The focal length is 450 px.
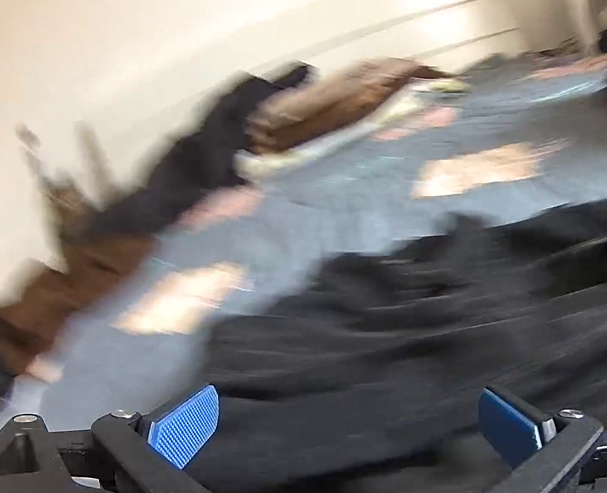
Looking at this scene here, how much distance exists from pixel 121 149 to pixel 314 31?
0.845m

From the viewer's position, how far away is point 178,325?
0.622 meters

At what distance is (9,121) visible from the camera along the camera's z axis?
1634mm

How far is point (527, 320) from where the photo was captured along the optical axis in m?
0.306

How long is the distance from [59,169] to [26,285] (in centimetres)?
87.8

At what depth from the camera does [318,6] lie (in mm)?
1524

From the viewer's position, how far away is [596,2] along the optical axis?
128.1 centimetres

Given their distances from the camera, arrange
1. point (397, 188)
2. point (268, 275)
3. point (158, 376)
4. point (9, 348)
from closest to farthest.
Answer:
point (158, 376) < point (268, 275) < point (397, 188) < point (9, 348)

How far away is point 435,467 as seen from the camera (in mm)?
230

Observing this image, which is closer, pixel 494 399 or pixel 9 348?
pixel 494 399

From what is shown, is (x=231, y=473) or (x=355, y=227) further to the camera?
(x=355, y=227)

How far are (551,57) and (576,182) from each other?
4.063ft

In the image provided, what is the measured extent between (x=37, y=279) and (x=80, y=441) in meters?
1.132

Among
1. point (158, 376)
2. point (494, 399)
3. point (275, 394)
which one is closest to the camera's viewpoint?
point (494, 399)

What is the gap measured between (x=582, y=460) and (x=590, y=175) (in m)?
0.555

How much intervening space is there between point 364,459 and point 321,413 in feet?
0.176

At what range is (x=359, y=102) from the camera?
1.252 metres

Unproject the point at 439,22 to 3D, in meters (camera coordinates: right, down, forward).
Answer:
(0.498, -0.870, 1.537)

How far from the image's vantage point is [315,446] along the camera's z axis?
278 millimetres

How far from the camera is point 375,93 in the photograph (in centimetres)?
126.7

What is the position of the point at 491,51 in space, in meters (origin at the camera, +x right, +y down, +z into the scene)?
(0.718, -0.783, 1.563)

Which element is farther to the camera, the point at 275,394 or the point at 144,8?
the point at 144,8

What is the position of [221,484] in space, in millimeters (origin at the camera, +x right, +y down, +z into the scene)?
(-58, 157, 271)
